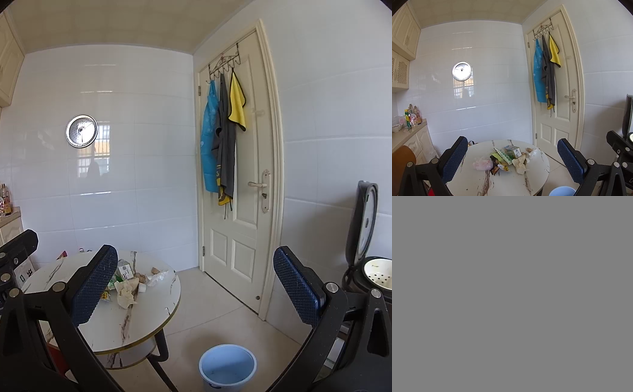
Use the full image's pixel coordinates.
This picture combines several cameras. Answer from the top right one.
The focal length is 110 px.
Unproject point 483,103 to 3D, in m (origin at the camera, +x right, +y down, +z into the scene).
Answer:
(-0.415, 0.072, 1.548)

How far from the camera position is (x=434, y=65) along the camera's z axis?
1.239m

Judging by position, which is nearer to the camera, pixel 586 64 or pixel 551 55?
pixel 586 64

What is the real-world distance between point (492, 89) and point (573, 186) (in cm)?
168.0

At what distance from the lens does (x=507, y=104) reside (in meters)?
1.699

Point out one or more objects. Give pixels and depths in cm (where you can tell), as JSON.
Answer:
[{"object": "brown chair", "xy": [396, 168]}, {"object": "pink plastic bag", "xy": [483, 163], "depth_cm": 47.8}, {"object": "small carton", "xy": [512, 151]}, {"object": "counter", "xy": [400, 137]}, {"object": "round marble-look table", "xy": [504, 189], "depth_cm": 30.3}]

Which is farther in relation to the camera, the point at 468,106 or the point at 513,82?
the point at 513,82

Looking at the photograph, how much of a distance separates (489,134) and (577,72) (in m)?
1.435

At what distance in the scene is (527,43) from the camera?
5.801ft

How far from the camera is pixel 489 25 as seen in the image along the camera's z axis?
154.4 centimetres

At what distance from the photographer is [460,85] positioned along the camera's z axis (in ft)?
4.627

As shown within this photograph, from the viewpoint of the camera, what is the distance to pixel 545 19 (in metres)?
1.222

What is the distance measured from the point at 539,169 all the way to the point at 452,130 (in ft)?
4.529

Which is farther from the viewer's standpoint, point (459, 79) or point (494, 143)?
point (459, 79)

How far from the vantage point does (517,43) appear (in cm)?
175.8

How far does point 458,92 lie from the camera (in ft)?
4.597

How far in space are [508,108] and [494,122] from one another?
12.02 inches

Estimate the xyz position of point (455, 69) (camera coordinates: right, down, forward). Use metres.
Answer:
(-0.806, -0.421, 1.359)
